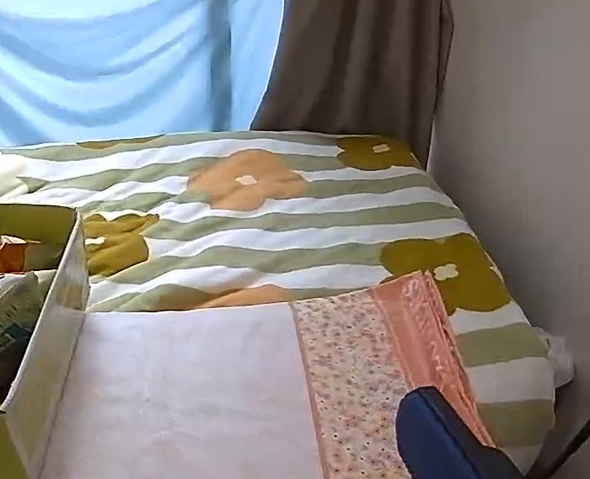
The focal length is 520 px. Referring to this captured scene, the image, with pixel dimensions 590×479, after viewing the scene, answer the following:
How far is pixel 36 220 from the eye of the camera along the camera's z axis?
0.550 metres

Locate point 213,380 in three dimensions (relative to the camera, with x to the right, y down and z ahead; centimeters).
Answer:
(-8.1, 14.5, 51.5)

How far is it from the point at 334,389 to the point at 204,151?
37.62 inches

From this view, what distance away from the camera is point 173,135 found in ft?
4.598

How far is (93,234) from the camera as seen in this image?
3.395 ft

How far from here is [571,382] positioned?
94.0 centimetres

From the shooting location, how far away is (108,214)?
3.633 ft

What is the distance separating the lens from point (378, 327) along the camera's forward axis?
0.603 meters

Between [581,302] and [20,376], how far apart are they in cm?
99.1

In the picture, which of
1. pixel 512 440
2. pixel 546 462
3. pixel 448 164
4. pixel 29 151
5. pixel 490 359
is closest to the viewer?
pixel 512 440

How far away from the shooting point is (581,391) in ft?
2.957

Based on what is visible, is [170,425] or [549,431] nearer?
[170,425]

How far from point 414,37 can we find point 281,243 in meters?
0.838

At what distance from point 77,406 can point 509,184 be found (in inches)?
42.80

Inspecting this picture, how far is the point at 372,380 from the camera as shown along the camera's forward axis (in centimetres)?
53.4

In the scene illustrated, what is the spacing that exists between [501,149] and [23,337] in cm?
115.0

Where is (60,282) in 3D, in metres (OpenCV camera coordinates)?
(-0.220, 0.041, 0.451)

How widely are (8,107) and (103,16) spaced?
0.465 meters

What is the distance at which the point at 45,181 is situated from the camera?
1.217 metres

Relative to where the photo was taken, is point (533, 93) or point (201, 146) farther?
point (201, 146)

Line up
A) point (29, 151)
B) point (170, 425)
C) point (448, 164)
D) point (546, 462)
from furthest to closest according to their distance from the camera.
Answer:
point (448, 164)
point (29, 151)
point (546, 462)
point (170, 425)

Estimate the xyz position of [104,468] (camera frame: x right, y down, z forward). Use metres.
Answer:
(-0.162, 0.208, 0.409)

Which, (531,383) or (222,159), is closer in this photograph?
(531,383)
